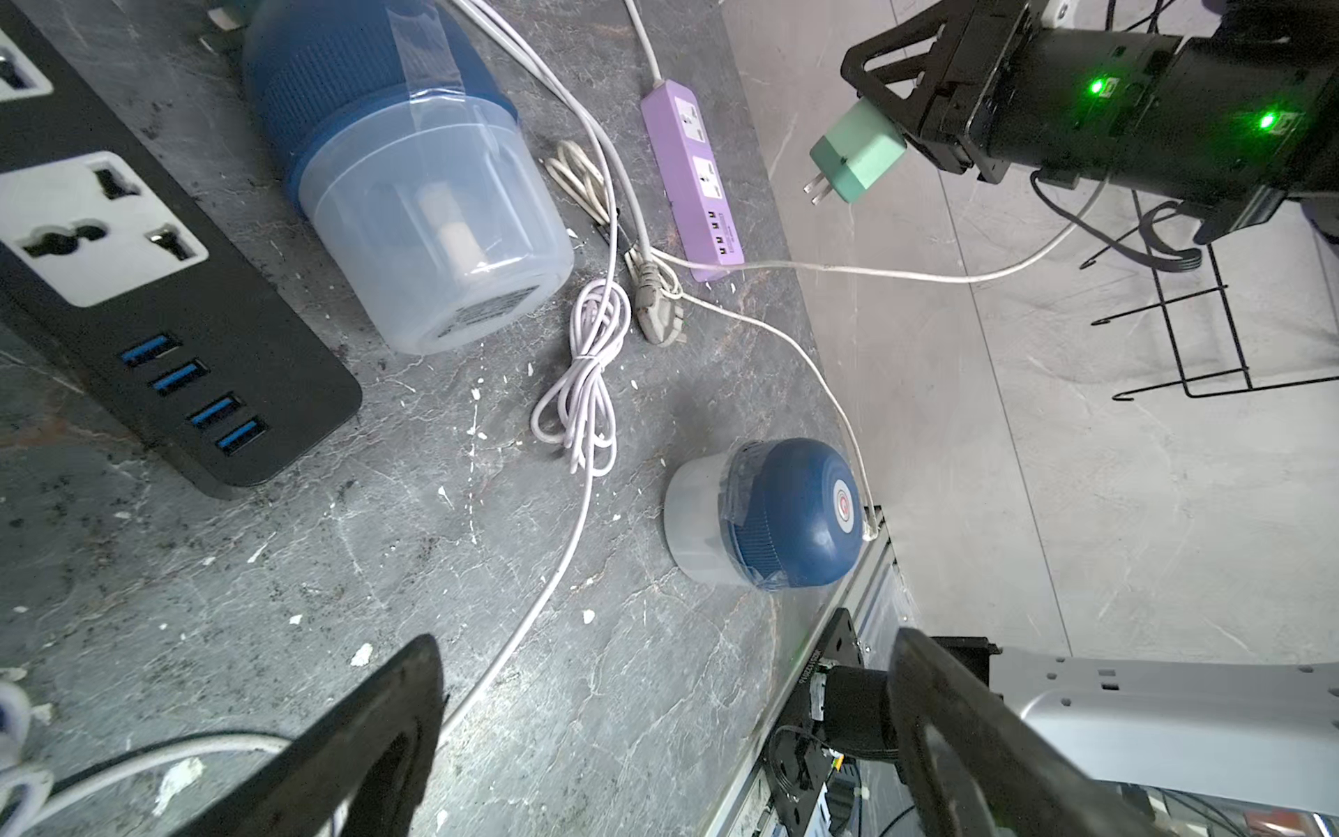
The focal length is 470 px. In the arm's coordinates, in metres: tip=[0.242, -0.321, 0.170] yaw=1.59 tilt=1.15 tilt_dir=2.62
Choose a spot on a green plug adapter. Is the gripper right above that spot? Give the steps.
Green plug adapter: pixel (862, 144)
Where the gripper would land: (382, 648)
Gap right in the image ≈ 0.145 m
Gap up in the image ≈ 0.256 m
Image right, in the arm's axes = (cos(yaw), sin(yaw)) = (cos(1.59), sin(1.59)) = (-0.019, 1.000)
Image up, in the arm's axes = (-sin(yaw), cos(yaw)) = (-1.000, -0.019)
Move = gap right × image right + gap up × image up = 0.145 × (-0.019, 1.000) + 0.256 × (-1.000, -0.019) = (-0.259, 0.140) m
Goal = tip + move = (0.242, -0.321) + (-0.259, 0.140) = (-0.017, -0.181) m
Distance to move = √((-0.259)² + 0.140²) = 0.294 m
Lined up (within 0.02 m)? 0.294 ≥ 0.02, so no
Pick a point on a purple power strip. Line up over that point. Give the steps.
Purple power strip: pixel (671, 111)
Where the gripper would land: (382, 648)
Gap right in the image ≈ 0.123 m
Gap up in the image ≈ 0.383 m
Image right, in the arm's axes = (cos(yaw), sin(yaw)) = (cos(1.59), sin(1.59)) = (-0.019, 1.000)
Image up, in the arm's axes = (-sin(yaw), cos(yaw)) = (-1.000, -0.019)
Move = gap right × image right + gap up × image up = 0.123 × (-0.019, 1.000) + 0.383 × (-1.000, -0.019) = (-0.385, 0.116) m
Goal = tip + move = (0.242, -0.321) + (-0.385, 0.116) = (-0.143, -0.205) m
Distance to move = √((-0.385)² + 0.116²) = 0.402 m
Lined up before moving (within 0.02 m)? 0.402 ≥ 0.02, so no
